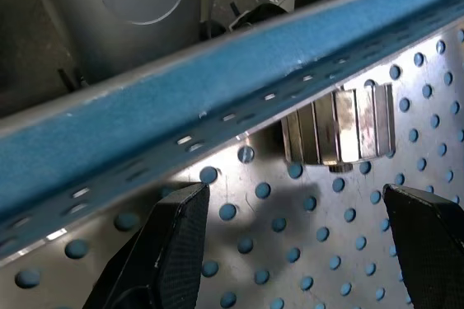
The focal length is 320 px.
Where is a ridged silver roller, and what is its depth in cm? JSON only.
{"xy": [344, 128], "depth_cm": 11.0}
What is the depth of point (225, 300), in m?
0.12
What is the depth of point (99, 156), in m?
0.09
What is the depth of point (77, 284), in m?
0.10
